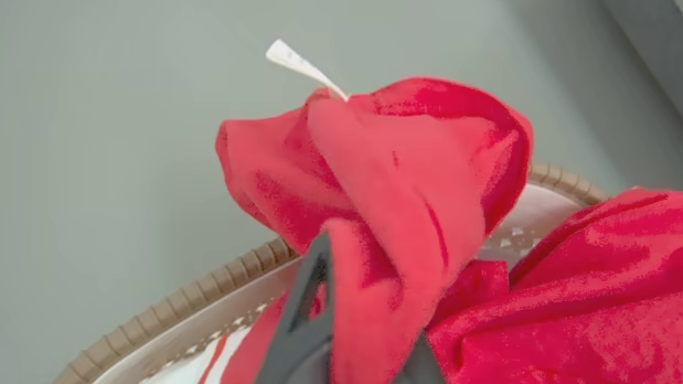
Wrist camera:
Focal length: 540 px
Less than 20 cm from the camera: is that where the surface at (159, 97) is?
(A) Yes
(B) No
(B)
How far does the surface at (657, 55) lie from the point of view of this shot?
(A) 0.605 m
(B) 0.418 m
(B)
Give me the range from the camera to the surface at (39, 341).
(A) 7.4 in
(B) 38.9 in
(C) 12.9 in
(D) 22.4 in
(C)
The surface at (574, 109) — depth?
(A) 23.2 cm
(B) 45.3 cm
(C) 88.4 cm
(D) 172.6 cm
(B)
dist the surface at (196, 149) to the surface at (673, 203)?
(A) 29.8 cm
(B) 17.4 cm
(A)
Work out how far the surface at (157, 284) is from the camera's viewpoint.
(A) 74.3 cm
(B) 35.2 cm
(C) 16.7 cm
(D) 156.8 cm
(B)
